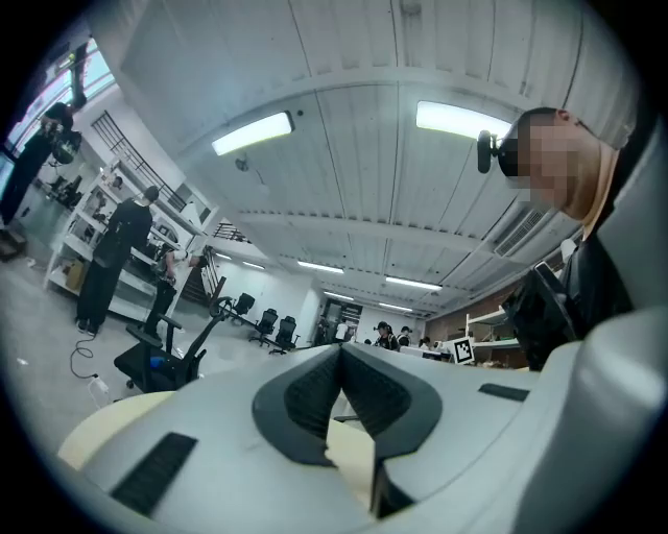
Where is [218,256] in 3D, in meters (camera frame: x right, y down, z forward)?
(-5.296, -0.386, 6.140)

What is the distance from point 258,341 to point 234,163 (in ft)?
15.41

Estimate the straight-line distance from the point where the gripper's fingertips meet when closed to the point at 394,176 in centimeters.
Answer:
195.6

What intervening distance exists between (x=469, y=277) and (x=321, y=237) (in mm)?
3475

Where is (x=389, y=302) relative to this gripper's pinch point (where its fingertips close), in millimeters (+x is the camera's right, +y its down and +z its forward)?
(1762, 1221, 4876)

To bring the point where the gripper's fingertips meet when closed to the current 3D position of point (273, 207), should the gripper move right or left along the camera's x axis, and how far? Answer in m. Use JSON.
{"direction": "left", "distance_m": 1.190}

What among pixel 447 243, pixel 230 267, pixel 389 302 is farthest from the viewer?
pixel 230 267

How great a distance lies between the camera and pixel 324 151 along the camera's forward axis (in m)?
1.56

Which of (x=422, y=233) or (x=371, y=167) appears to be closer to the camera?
(x=371, y=167)

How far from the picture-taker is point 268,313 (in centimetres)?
479.3

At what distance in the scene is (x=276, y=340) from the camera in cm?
404.1

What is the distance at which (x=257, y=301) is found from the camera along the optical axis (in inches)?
202.55

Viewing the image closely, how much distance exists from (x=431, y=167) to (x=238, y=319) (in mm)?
6763

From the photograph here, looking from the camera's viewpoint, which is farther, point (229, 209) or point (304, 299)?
point (304, 299)

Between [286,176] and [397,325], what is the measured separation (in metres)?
5.33

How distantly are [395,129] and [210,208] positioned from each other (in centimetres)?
1002.9

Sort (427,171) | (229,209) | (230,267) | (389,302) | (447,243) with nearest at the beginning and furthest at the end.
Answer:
(427,171) < (447,243) < (229,209) < (389,302) < (230,267)

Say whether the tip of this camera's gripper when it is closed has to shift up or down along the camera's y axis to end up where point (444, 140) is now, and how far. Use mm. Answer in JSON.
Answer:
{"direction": "up", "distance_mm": 1201}

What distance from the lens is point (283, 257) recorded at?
4.91 meters

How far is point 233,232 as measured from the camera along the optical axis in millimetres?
6185

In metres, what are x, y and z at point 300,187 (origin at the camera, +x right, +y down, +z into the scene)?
(-0.538, -1.155, 2.176)

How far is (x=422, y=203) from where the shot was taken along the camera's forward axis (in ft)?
5.96

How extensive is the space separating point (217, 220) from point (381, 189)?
128.65 inches

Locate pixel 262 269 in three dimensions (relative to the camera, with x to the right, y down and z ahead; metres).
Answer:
(-2.790, 0.190, 5.638)

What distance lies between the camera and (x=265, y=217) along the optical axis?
3.02 metres

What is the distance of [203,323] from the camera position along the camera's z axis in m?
3.29

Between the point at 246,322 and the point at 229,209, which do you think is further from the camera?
the point at 246,322
